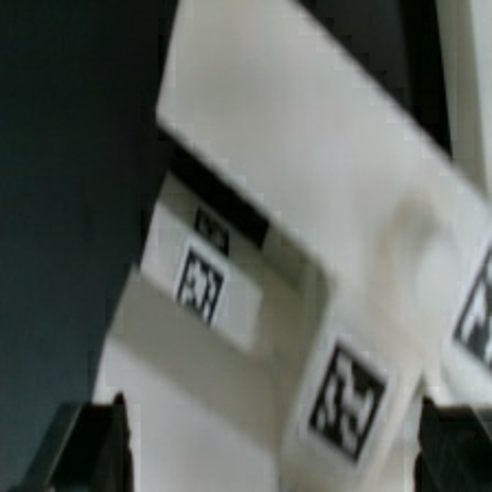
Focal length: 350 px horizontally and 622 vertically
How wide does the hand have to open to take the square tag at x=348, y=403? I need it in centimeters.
about 1.9 centimeters
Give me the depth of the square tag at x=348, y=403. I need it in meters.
about 0.113 meters
